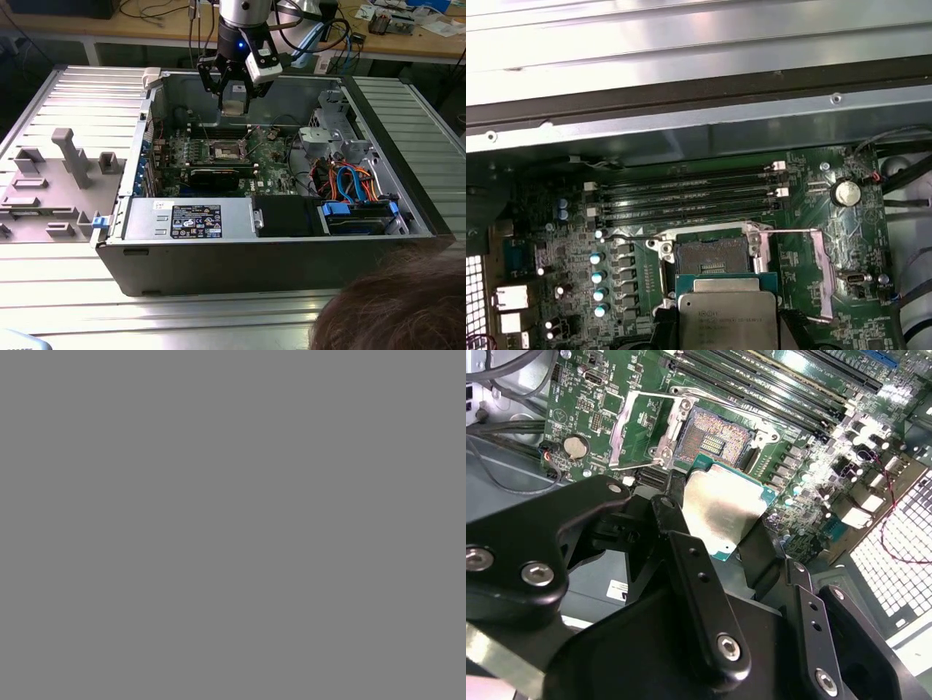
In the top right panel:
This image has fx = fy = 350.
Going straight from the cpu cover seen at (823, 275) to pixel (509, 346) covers 9.8 inches.
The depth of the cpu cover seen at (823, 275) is 10.7 inches.
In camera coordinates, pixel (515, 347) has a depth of 10.3 inches.
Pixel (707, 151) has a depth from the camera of 10.1 inches.
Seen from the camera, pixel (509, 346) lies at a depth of 10.3 inches.
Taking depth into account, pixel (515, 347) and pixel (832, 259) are 10.1 inches apart.
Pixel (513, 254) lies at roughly 10.9 inches from the camera.
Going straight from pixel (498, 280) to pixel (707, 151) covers 7.3 inches.
